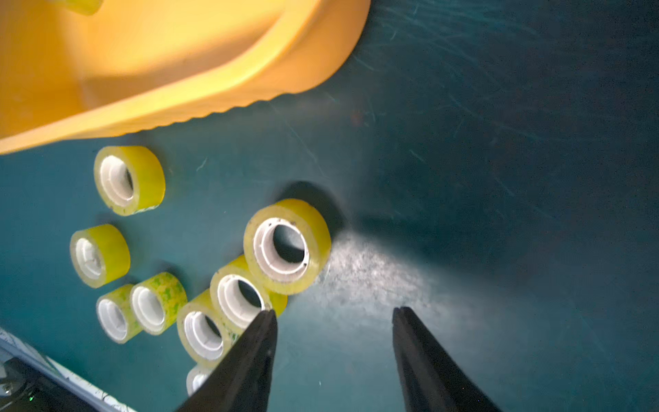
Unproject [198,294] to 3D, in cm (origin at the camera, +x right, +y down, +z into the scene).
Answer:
(-10.2, 6.9, 18.1)

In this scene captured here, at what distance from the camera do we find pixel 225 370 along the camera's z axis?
6.5cm

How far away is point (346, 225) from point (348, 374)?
0.301 feet

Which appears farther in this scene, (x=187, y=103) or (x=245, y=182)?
(x=245, y=182)

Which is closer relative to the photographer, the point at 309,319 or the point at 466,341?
the point at 466,341

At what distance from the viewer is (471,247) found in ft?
0.367

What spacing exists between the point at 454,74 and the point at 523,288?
9.7cm

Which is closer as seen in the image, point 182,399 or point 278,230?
point 278,230

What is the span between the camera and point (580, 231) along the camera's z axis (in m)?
0.097

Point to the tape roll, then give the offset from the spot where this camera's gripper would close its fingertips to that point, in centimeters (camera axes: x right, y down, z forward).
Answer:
(287, 245), offset (-2.6, -2.3, 5.1)

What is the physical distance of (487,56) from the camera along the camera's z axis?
0.320ft

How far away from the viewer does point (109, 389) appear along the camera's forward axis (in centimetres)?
25.3

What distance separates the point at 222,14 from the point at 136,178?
11.4cm

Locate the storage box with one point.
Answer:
(249, 89)

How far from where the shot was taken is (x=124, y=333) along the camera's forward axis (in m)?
0.200

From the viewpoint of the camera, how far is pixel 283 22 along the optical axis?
6.2 centimetres

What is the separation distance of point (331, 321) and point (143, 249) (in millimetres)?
168

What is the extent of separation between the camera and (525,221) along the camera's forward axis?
10.3cm

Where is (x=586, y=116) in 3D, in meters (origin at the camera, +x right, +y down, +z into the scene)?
(0.102, -0.030, 0.091)
